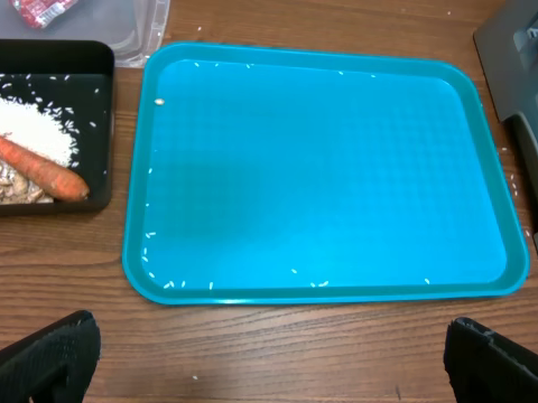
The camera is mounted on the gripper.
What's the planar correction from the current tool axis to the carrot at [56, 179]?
19.6 centimeters to the left and 5.3 centimeters down

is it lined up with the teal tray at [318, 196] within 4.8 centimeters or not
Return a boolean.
false

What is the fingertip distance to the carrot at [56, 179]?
approximately 30.7 centimeters

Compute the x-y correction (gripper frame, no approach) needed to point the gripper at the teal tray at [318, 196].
4.8 centimeters to the right and 9.4 centimeters down

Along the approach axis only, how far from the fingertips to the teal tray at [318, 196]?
approximately 28.3 centimeters

